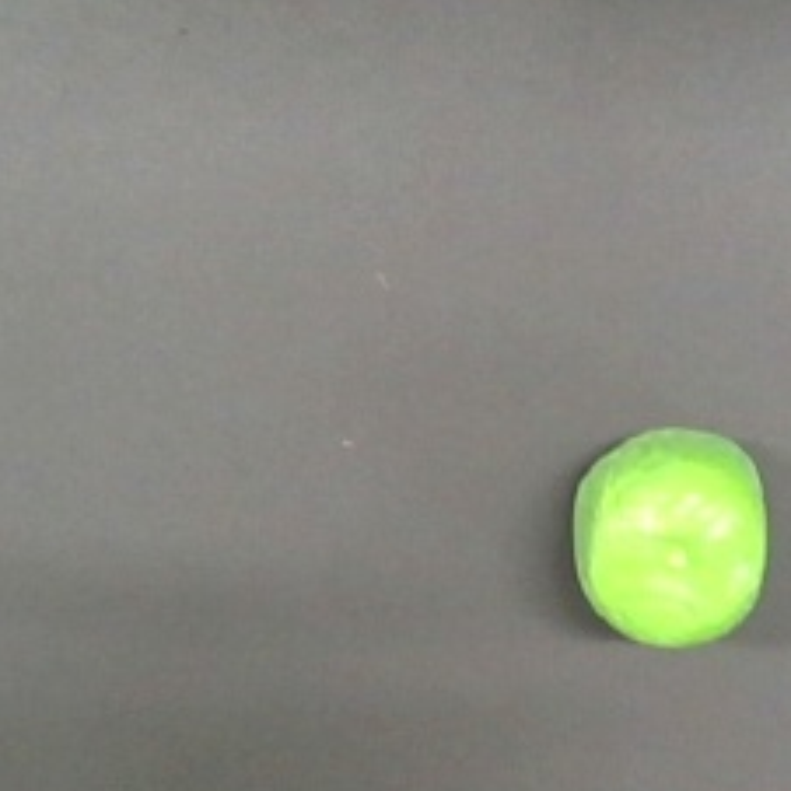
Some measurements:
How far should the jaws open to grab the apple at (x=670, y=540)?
6.7 cm
